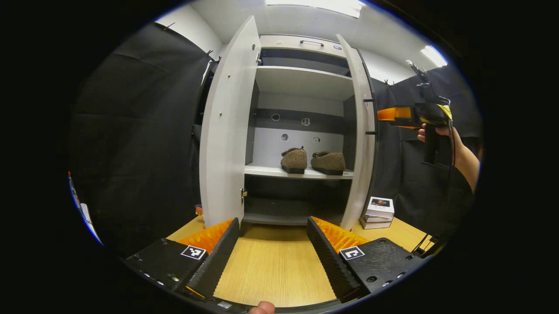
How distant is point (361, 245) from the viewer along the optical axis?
0.068m

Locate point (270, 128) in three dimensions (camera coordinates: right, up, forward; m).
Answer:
(-0.042, 0.171, 0.696)

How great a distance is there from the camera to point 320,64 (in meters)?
0.536

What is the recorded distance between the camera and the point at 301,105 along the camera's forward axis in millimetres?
682

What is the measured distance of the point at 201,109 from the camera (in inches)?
36.56

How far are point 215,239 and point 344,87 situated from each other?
0.694 metres

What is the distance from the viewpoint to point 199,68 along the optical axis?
2.522 feet

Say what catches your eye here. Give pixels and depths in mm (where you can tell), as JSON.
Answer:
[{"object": "wooden floor", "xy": [270, 266]}, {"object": "shoe cabinet", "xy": [301, 78], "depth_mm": 491}]

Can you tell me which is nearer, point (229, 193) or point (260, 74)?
point (229, 193)

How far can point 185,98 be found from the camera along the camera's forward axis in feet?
2.428

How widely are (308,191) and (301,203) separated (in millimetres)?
90

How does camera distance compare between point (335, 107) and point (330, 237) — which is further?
point (335, 107)

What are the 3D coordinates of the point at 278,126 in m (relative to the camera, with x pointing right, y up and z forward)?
(0.000, 0.183, 0.696)

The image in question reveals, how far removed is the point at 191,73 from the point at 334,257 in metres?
1.244

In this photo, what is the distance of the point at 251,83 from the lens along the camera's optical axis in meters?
0.409

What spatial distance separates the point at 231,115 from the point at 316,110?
53.4 cm

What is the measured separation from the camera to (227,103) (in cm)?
25.0

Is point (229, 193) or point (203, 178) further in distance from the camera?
point (229, 193)
